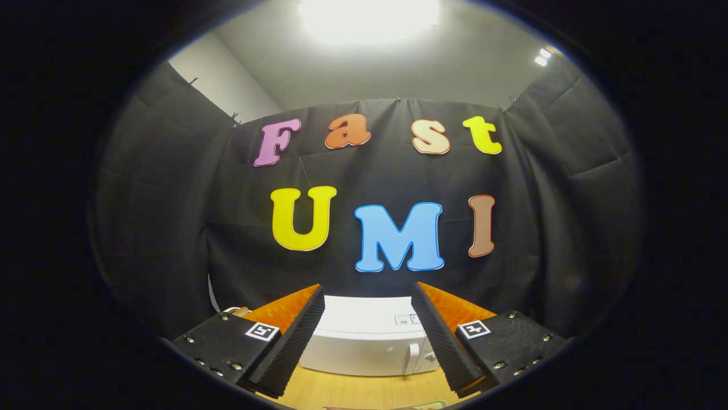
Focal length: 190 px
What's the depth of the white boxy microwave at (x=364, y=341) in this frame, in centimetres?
31.6 centimetres
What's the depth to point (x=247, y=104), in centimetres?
133.1 centimetres
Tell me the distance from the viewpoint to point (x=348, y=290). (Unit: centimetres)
68.1 centimetres
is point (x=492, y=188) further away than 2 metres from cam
no
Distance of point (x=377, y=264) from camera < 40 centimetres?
no
